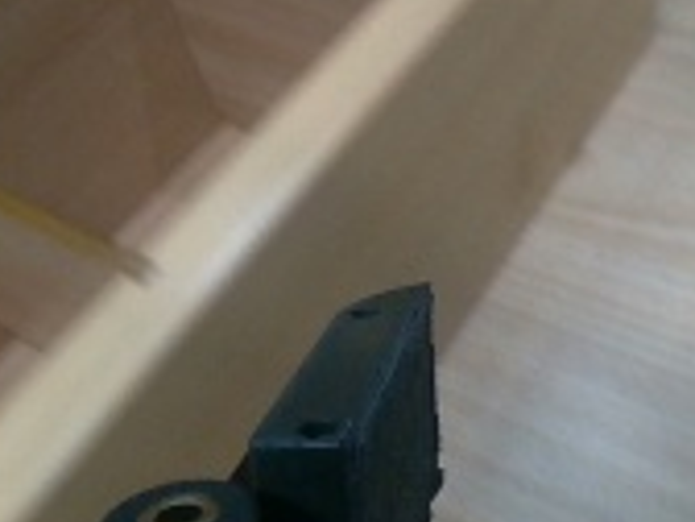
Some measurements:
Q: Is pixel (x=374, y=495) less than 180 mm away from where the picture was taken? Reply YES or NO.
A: YES
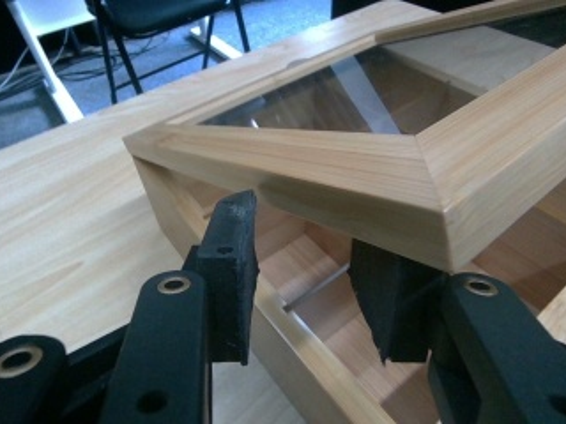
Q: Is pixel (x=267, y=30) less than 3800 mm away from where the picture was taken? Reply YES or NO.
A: YES
